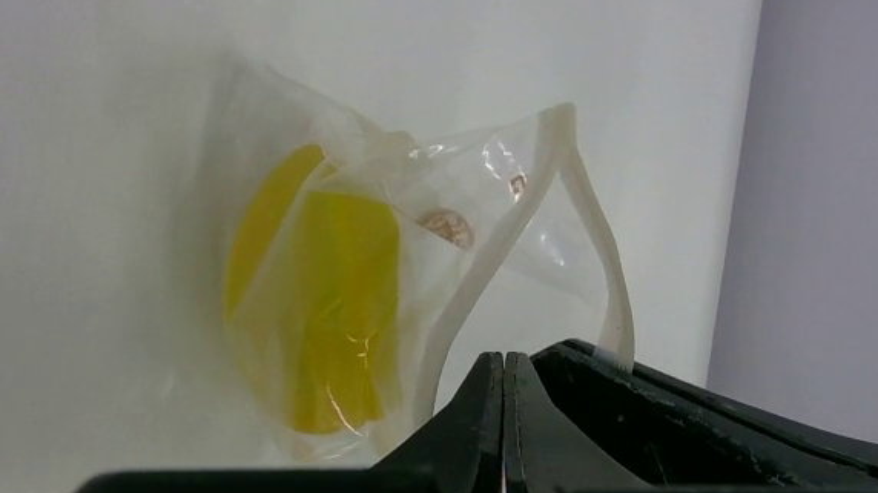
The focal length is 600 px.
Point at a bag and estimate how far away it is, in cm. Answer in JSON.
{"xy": [366, 237], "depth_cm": 23.1}
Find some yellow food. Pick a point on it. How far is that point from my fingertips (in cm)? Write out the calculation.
Where the fingertips would meet: pixel (502, 368), depth ≈ 14.9 cm
Yellow food: pixel (312, 297), depth ≈ 22.4 cm
Ahead = object depth - fingertip depth = 22.4 - 14.9 = 7.5 cm
Right of the fingertips ≈ -7.1 cm
Down from the fingertips ≈ -1.7 cm
Total distance = sqrt(ahead^2 + right^2 + down^2) = sqrt(7.5^2 + (-7.1)^2 + (-1.7)^2) = 10.5 cm
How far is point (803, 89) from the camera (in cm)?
68.3
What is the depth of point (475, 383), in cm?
12.1
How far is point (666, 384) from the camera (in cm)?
14.2
